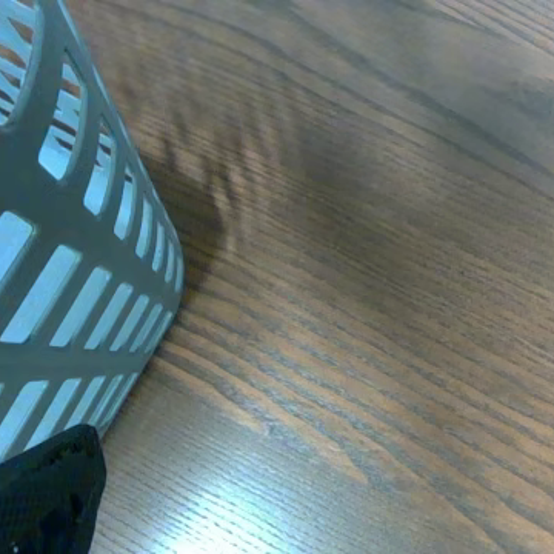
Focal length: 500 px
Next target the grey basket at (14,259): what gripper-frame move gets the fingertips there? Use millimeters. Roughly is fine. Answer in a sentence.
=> The grey basket is 64 mm left, 32 mm up and 19 mm forward.
